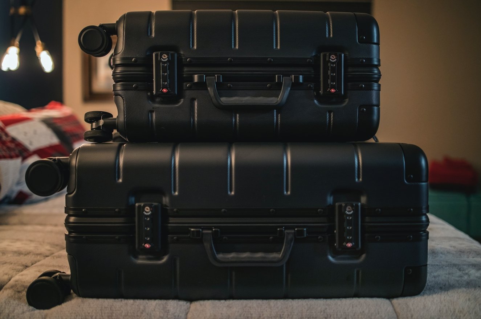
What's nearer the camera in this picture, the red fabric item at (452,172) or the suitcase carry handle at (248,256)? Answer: The suitcase carry handle
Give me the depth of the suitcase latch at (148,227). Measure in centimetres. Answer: 73.5 centimetres
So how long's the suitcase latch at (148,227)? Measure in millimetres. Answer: 80 millimetres
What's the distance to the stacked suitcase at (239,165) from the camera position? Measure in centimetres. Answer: 73.8 centimetres
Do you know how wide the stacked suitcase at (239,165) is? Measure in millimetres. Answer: 468 millimetres
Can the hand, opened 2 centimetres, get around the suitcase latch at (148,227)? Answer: No
